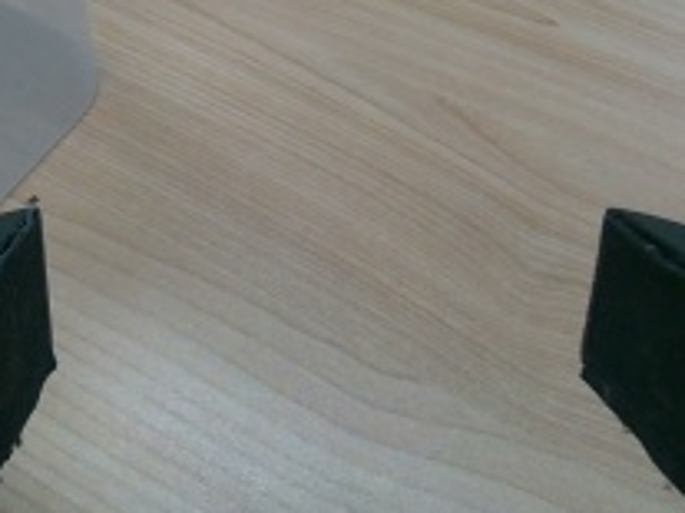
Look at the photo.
Operator: Where along the depth axis is the spot at (550, 465), counting from the camera, in m? Reply in plain English.
Robot: That's 0.197 m.
Operator: Where along the depth axis is the spot at (342, 11), counting from the camera, in m? Reply in plain English.
Robot: That's 0.266 m.
Operator: Where along the depth axis is the spot at (464, 418), counting from the camera, in m? Reply in plain English.
Robot: That's 0.199 m.
